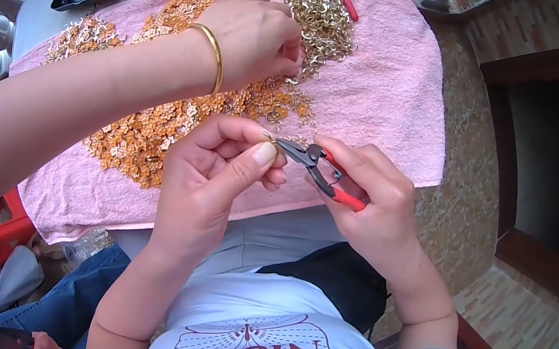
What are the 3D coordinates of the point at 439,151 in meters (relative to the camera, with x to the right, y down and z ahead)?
(0.195, -0.026, 0.258)

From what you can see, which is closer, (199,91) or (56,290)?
(199,91)

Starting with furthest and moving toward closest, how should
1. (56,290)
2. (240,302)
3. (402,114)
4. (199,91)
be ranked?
(56,290), (240,302), (402,114), (199,91)

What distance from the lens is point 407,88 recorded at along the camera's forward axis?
242 mm

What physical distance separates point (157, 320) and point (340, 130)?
0.286 meters

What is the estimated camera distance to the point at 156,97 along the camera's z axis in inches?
4.89

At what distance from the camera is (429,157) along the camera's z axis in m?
0.262

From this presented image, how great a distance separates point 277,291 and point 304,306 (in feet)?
0.130

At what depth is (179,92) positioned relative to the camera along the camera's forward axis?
0.440ft

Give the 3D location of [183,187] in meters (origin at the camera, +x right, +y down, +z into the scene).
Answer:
(-0.065, 0.009, 0.163)

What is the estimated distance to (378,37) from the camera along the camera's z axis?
9.31 inches

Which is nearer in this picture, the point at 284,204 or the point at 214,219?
the point at 214,219

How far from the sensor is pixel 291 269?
33.4 centimetres

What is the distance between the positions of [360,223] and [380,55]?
0.179 m

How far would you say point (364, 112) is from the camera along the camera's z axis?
0.821 feet

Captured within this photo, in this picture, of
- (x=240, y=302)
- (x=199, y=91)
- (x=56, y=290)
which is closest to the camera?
(x=199, y=91)

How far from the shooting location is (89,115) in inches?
4.08

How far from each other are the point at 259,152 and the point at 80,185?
0.236 metres

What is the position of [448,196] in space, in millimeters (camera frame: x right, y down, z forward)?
(703, 95, 869)

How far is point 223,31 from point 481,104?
1.142 m

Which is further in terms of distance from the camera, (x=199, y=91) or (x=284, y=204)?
(x=284, y=204)

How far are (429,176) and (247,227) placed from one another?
0.907 ft

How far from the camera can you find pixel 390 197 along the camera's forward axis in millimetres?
183
